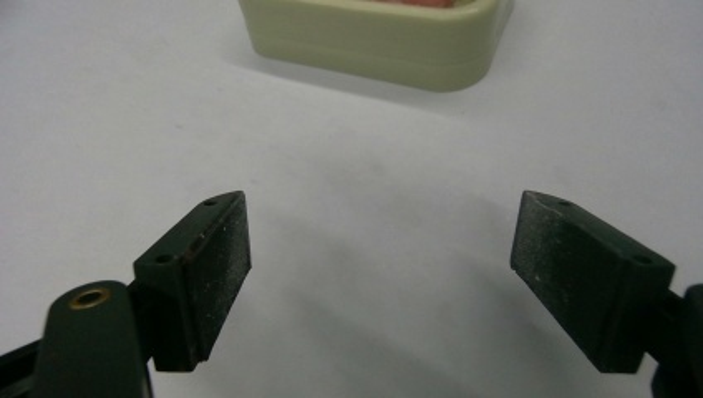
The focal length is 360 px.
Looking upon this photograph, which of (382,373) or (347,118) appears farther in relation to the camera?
(347,118)

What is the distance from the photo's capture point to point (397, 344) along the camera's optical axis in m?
0.10

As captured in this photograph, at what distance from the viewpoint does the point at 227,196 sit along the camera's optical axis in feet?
0.30

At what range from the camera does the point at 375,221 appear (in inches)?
4.99

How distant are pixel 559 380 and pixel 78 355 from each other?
0.11 meters

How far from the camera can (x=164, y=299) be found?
65 mm

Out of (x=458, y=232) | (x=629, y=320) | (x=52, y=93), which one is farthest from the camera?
(x=52, y=93)

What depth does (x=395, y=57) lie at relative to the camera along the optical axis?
0.15 metres

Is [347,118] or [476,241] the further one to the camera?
[347,118]

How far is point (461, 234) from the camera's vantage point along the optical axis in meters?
0.12

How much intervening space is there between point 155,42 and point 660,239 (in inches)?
9.90

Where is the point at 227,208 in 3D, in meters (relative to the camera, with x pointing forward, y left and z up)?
(0.086, 0.029, -0.002)

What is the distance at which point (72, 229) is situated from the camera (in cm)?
14.4

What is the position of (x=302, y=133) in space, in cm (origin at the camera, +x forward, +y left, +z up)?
(15.3, 2.0, 2.8)

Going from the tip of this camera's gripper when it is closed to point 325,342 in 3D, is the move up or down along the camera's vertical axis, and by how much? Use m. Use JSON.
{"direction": "down", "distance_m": 0.037}

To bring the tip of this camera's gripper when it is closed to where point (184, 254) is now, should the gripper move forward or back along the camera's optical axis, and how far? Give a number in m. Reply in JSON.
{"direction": "back", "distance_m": 0.046}

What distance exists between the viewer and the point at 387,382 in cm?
10.0

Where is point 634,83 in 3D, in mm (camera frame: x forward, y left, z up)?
(143, -113, 46)

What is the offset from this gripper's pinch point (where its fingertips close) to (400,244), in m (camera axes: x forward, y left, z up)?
(0.009, -0.008, -0.009)

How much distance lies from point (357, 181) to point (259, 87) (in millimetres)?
75

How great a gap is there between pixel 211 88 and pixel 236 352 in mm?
126

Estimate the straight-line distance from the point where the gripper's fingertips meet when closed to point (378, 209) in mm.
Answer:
17

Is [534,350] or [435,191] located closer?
[534,350]

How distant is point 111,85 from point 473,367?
21.4cm

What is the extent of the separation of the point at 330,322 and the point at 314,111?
91mm

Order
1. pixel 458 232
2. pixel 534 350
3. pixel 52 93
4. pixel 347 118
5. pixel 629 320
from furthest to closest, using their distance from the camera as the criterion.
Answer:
pixel 52 93
pixel 347 118
pixel 458 232
pixel 534 350
pixel 629 320

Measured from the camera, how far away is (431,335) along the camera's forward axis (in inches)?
4.13
